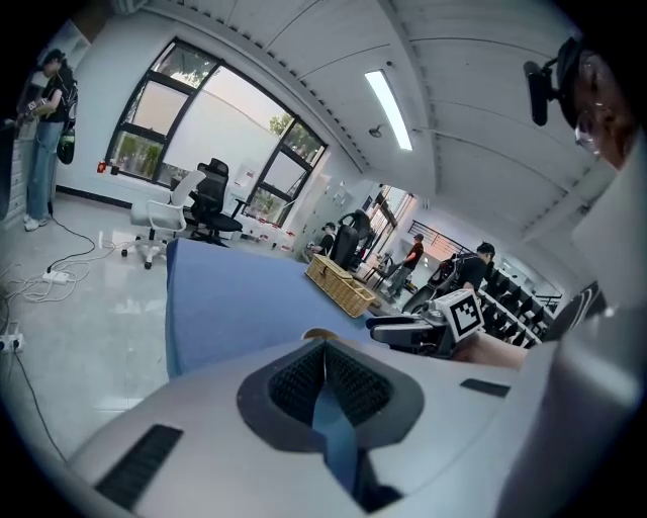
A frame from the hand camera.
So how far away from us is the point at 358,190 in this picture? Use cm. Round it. 394
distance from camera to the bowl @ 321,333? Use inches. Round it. 12
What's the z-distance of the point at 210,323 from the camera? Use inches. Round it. 9
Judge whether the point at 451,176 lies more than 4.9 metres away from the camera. no
